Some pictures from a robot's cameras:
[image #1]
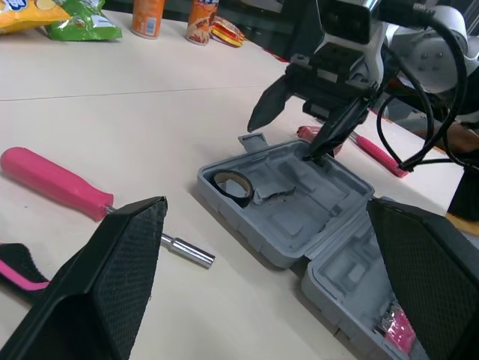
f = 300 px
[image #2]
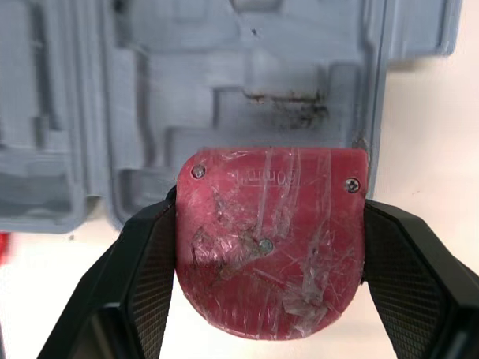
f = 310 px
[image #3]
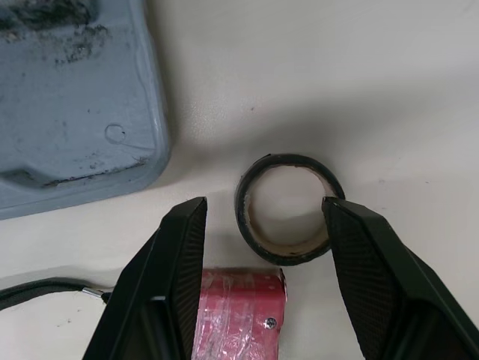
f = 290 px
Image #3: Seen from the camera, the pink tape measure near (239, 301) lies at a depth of 4 inches.
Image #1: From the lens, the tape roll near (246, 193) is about 10 inches away.
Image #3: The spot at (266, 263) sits 4 inches from the camera.
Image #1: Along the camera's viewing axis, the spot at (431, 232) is 3 inches out.
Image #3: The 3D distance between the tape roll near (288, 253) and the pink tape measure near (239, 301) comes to 1 inch.
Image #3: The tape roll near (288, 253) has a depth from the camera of 4 inches.
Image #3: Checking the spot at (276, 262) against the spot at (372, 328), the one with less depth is the spot at (372, 328).
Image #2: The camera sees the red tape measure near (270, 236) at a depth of 3 inches.
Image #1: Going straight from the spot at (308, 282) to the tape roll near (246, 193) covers 4 inches.
